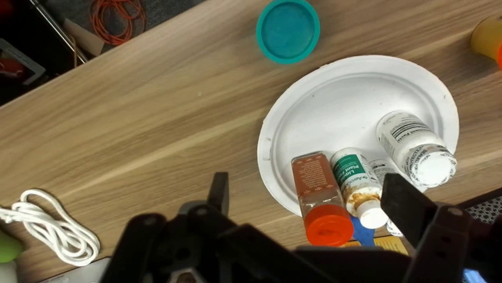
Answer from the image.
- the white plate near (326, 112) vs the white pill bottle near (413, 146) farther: the white plate
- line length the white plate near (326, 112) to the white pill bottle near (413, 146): 9.3 centimetres
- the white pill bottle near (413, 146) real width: 4.5 centimetres
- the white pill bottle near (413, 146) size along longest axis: 8.9 centimetres
